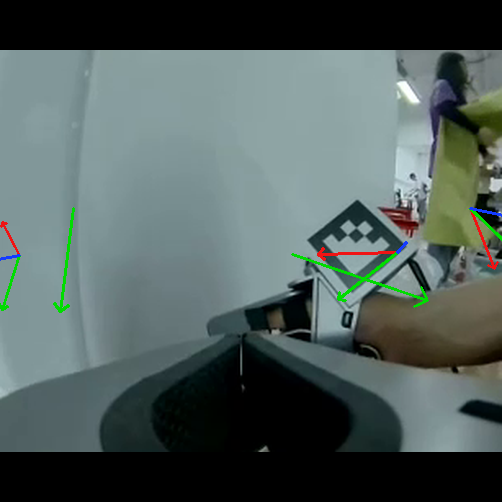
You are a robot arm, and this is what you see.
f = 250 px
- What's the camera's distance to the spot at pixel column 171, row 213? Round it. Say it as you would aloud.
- Thirty-six centimetres.
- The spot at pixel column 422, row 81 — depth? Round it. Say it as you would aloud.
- Three hundred forty-two centimetres.
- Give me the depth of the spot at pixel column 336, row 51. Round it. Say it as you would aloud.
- Fifty-three centimetres.
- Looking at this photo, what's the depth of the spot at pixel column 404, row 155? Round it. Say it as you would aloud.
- Four hundred eighty-seven centimetres.
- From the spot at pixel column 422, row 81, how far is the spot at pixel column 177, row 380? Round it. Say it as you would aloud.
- Five hundred fifty-nine centimetres.
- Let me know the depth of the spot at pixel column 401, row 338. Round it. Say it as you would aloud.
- Seventeen centimetres.
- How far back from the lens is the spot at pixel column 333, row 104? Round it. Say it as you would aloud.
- Fifty-seven centimetres.
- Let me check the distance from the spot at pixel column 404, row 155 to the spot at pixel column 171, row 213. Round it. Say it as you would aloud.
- Six hundred fifteen centimetres.
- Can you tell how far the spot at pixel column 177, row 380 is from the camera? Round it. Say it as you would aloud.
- Seven centimetres.
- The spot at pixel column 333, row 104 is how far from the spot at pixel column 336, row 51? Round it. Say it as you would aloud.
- Seventeen centimetres.
